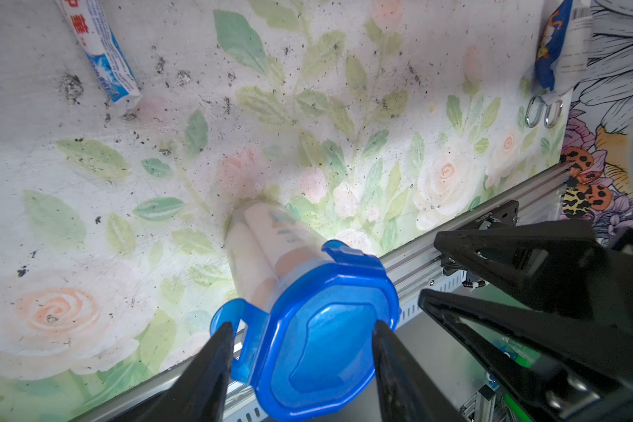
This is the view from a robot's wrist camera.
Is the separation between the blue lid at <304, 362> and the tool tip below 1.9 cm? nope
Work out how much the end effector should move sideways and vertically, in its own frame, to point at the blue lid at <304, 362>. left by 0.1 cm and down by 3.0 cm
